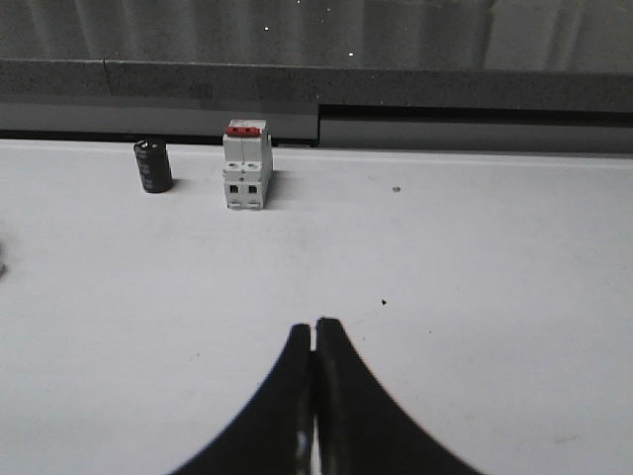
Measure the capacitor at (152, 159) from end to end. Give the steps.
Real size ~ 5.3 cm
Edge pixels: (148, 139), (160, 192)
Apparent size = sqrt((160 - 148)**2 + (192 - 139)**2) = 54 px
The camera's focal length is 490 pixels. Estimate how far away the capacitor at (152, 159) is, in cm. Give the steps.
Distance = focal length * real size / apparent size = 490 * 5.3 / 54 = 48.1 cm
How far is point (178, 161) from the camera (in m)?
0.552
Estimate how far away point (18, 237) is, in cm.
43.4
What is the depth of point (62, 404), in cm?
29.2
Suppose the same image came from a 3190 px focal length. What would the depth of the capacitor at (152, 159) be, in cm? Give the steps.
Distance = focal length * real size / apparent size = 3190 * 5.3 / 54 = 313.1 cm
